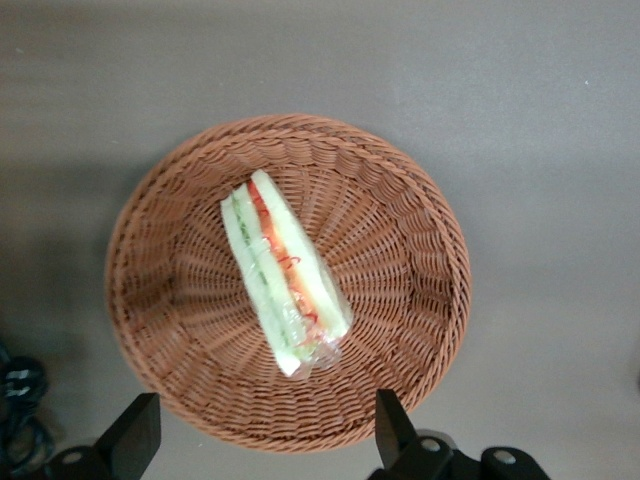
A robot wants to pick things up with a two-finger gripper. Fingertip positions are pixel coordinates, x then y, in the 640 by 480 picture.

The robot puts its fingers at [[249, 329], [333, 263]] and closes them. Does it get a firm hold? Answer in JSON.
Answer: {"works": true}

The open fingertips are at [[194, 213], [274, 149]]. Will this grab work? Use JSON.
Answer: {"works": false, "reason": "slips"}

